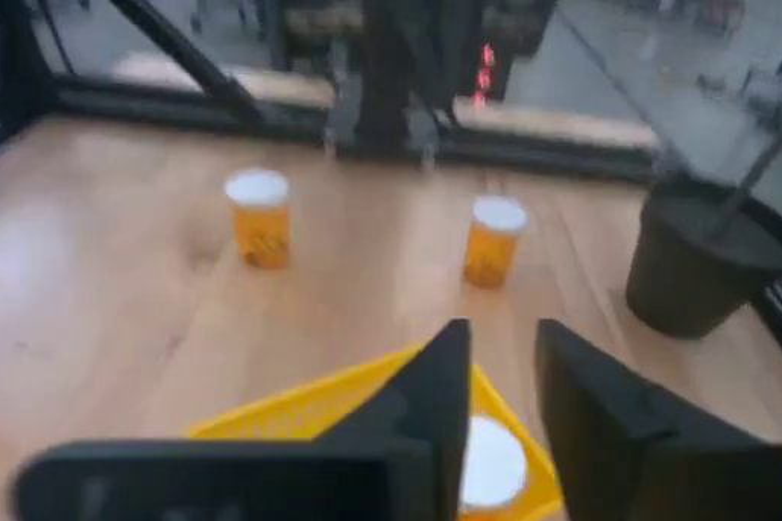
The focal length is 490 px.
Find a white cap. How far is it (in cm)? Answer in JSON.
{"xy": [495, 462], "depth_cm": 23.2}
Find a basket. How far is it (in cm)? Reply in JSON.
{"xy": [299, 412], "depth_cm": 25.9}
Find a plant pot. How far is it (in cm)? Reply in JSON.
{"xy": [697, 274], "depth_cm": 35.9}
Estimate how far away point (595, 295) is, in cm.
44.2
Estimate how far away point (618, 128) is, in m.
0.718
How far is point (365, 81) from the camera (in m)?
0.528
